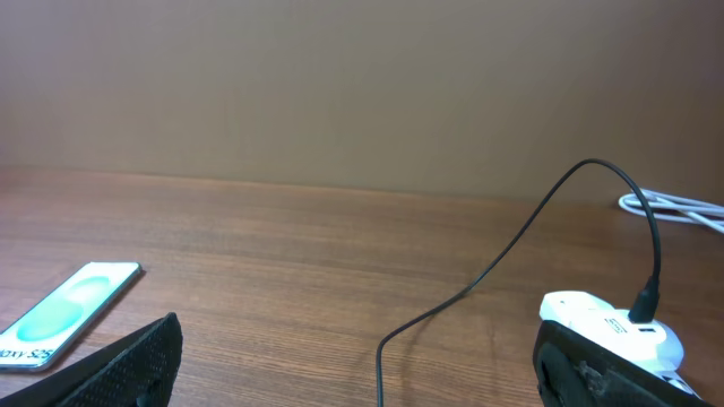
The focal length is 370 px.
**Question:** Is the phone leftwards compared to the claw? Return JSON.
**Answer:** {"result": true}

**Question:** From the fingertips, how far forward (along the gripper axis) is the phone, in cm? Return JSON.
**Answer:** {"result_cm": 16.6}

